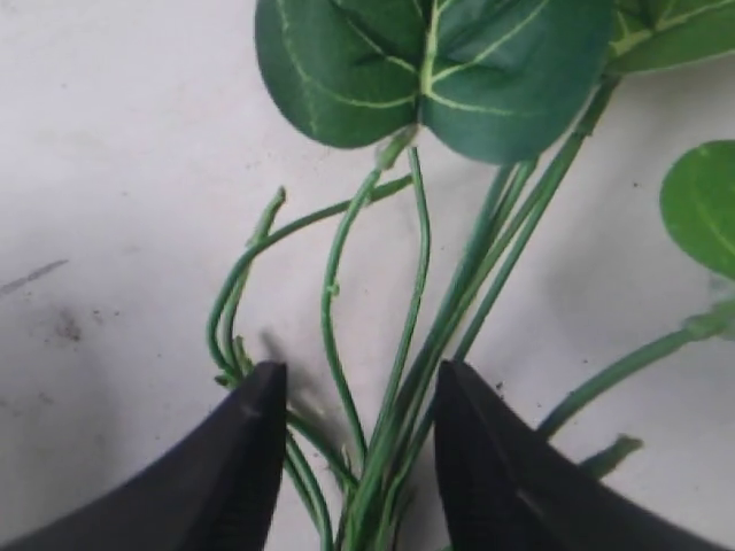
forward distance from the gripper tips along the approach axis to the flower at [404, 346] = 2 in
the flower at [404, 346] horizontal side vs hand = right
